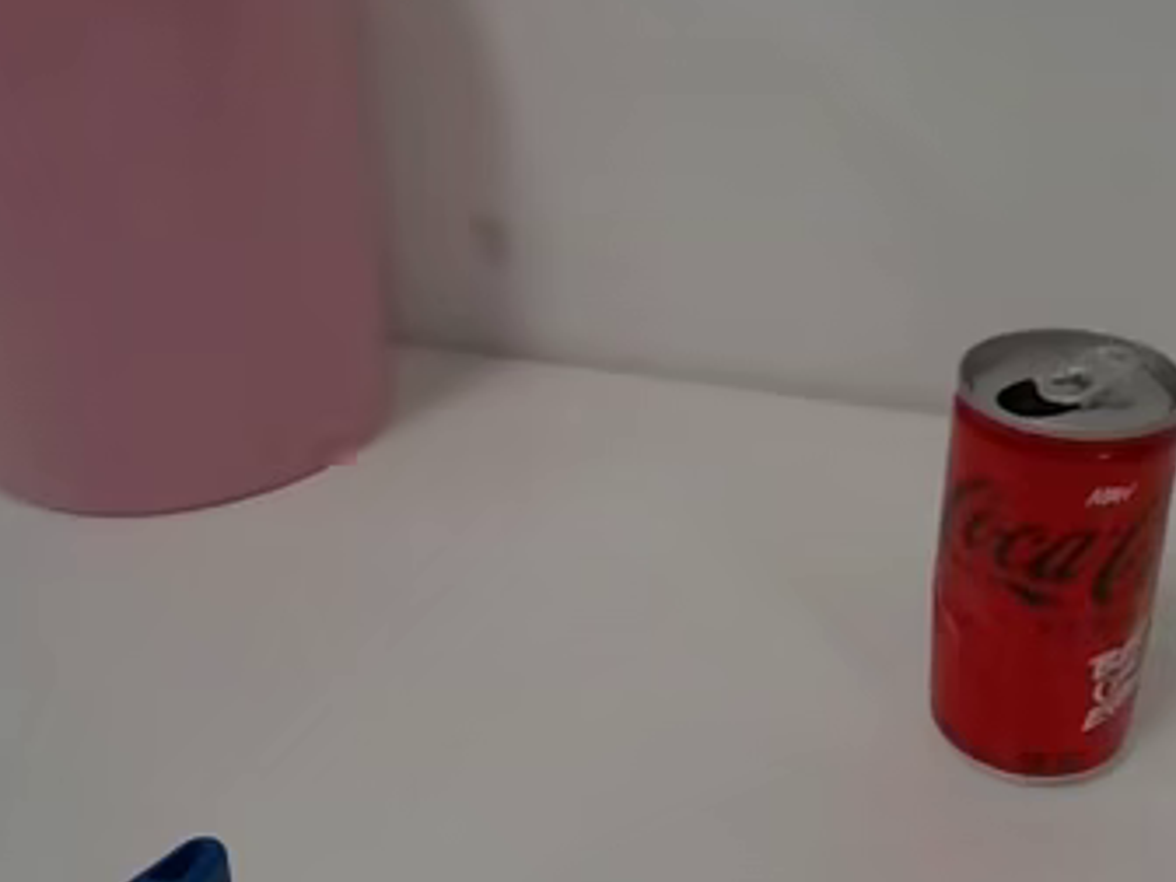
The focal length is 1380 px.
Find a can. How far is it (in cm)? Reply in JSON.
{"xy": [1058, 558], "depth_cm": 30.4}
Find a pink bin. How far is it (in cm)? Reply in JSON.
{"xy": [138, 134], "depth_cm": 39.8}
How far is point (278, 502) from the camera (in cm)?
45.8
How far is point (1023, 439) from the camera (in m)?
0.294
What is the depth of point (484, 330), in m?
0.553
